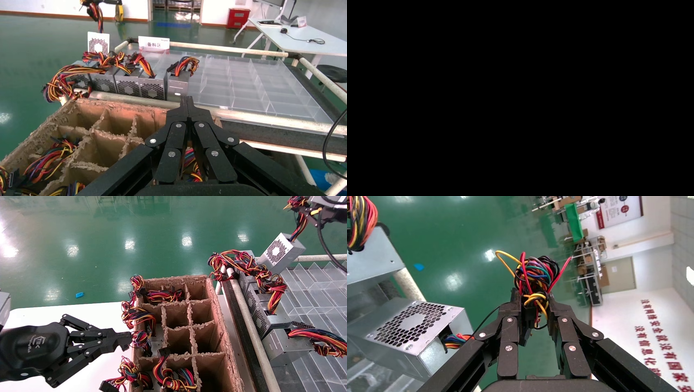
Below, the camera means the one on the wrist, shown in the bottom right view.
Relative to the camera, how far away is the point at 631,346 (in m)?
5.927

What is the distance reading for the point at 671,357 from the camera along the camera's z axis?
5245 millimetres

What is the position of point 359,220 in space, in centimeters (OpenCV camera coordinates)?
(-20.3, -9.5, 22.2)

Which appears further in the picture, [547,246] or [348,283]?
[547,246]

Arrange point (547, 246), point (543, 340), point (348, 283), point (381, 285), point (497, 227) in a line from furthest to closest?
point (547, 246)
point (543, 340)
point (497, 227)
point (381, 285)
point (348, 283)

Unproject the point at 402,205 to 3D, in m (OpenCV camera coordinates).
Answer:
(-0.910, -0.695, 1.353)

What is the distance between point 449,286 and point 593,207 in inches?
212.62

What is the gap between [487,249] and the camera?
88.90 inches

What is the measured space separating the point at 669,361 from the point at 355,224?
7.060m

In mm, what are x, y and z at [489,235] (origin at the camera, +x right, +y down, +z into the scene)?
(-415, -797, 2337)

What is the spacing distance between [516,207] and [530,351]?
2.537 m

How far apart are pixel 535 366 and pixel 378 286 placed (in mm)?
2928

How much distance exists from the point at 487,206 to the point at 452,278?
128.9 centimetres

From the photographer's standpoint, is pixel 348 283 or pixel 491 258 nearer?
pixel 348 283

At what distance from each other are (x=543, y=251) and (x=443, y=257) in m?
2.936

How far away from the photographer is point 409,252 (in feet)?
4.419

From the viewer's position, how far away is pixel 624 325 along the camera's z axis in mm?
6581

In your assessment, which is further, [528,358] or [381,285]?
[528,358]

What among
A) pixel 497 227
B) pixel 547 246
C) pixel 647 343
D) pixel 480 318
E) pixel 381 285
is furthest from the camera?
pixel 647 343

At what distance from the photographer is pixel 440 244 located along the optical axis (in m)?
1.621

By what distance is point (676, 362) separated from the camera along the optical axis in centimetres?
513.0

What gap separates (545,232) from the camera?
4532 mm

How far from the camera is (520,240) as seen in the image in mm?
3146
